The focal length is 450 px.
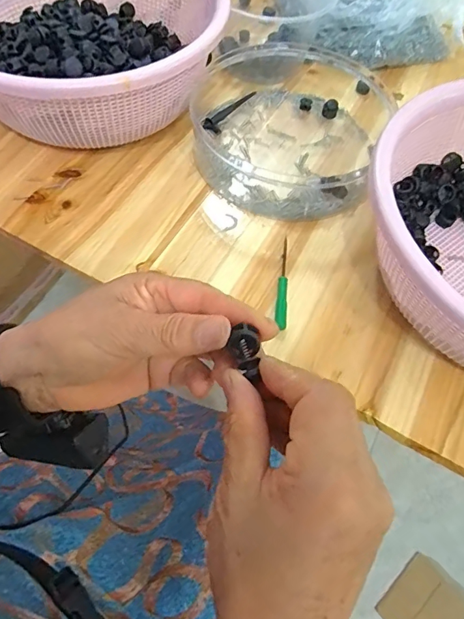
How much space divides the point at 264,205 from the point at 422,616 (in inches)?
38.73

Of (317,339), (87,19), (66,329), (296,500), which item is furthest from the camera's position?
(87,19)

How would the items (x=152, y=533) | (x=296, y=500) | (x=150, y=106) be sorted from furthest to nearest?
(x=152, y=533) > (x=150, y=106) > (x=296, y=500)

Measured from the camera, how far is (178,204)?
0.430 metres

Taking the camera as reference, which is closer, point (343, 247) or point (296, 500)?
point (296, 500)

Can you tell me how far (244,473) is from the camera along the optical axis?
0.184 metres

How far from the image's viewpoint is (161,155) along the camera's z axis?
0.459 metres

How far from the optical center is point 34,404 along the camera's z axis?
10.21 inches

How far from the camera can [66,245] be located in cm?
39.7

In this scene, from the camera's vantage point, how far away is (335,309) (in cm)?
37.9

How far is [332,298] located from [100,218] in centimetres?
22.4

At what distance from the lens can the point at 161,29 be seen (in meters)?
0.496

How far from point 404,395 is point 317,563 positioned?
220mm

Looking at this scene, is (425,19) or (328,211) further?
(425,19)

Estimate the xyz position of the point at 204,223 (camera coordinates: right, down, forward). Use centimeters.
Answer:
(-2.5, -8.0, 41.8)

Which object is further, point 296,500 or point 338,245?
point 338,245

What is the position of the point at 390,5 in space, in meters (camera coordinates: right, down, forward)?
(0.182, -0.348, 0.511)

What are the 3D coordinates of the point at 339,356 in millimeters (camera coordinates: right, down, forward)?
(86, 37, 358)

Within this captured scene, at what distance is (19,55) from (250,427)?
0.425 m

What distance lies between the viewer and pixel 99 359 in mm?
232

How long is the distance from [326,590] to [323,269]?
0.924 ft

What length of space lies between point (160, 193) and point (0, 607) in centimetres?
35.2

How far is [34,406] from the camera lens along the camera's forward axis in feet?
0.856
